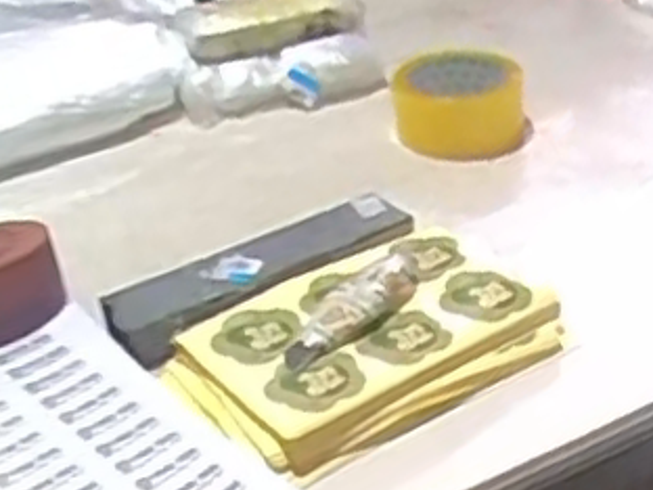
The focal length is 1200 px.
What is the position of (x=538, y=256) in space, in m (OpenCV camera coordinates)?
(0.136, 0.007, 0.764)

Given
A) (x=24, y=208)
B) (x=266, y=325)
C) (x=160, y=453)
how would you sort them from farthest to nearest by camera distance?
(x=24, y=208) > (x=266, y=325) > (x=160, y=453)

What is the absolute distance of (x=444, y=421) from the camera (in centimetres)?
65.6

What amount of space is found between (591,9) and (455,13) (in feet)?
0.428

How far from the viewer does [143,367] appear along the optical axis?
28.40 inches

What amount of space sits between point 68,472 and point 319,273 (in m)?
0.198

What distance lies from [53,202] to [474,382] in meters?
0.456

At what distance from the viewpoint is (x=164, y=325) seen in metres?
0.718

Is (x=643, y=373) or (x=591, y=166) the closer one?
(x=643, y=373)

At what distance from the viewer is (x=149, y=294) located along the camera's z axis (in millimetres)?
753

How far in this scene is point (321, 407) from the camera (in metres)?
0.637

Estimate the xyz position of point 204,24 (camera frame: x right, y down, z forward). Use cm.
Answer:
(-10.2, -18.6, 101.9)

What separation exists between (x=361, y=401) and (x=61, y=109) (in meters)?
0.436

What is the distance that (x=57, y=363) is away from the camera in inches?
28.28

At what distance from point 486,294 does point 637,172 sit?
0.204 metres

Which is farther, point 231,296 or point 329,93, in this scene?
point 329,93

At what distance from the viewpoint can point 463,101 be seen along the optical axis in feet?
2.983

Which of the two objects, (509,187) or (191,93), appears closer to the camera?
(509,187)

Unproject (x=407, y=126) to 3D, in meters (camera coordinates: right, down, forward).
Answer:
(0.060, -0.088, 0.890)

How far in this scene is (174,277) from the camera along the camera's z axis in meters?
0.764

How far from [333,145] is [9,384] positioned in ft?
1.191

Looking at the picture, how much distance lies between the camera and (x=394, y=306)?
696 millimetres

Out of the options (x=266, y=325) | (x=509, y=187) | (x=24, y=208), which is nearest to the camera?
(x=266, y=325)
